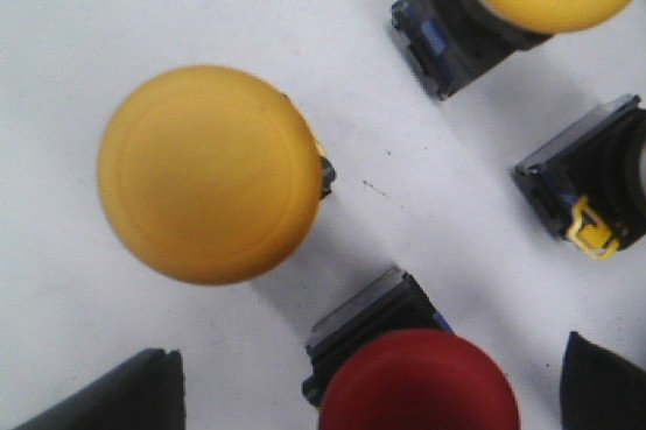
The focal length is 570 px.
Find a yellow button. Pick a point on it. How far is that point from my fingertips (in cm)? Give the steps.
Where the fingertips would meet: pixel (371, 419), depth: about 11.6 cm
Yellow button: pixel (211, 160), depth: about 9.9 cm
Ahead = object depth - fingertip depth = 9.9 - 11.6 = -1.7 cm
Right of the fingertips: about -2.7 cm
Down from the fingertips: about -4.9 cm
Straight-line distance = sqrt(ahead^2 + right^2 + down^2) = sqrt((-1.7)^2 + (-2.7)^2 + (-4.9)^2) = 5.8 cm
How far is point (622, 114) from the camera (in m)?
0.153
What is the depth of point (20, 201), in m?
0.170
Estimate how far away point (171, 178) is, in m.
0.099
